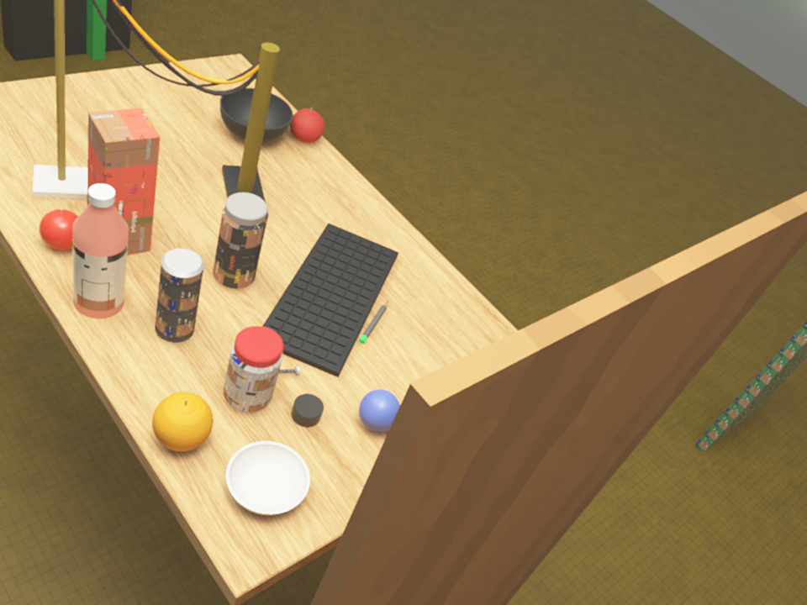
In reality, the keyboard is 13 centimetres wide.
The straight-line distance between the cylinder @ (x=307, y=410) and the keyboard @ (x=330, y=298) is 22 centimetres.
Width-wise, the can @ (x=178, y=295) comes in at 5 centimetres.
